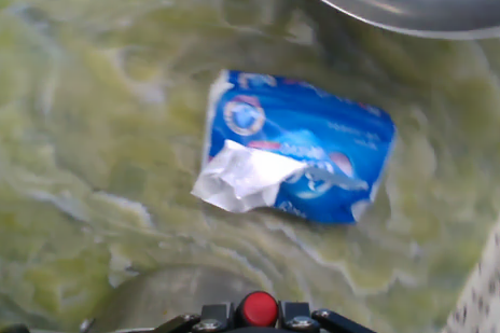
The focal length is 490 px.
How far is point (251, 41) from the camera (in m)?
0.39
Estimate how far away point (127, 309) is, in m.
0.38
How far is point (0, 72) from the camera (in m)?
0.41
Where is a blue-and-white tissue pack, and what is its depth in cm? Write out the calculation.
Position in the image: (299, 142)
Endpoints: (206, 135), (383, 166)
Size in pixels = √((383 − 206)² + (166 − 135)²) = 180 px
True size ≈ 14.1 cm
Depth = focal length × true size / size in pixels = 490 × 14.1 / 180 = 38.4 cm
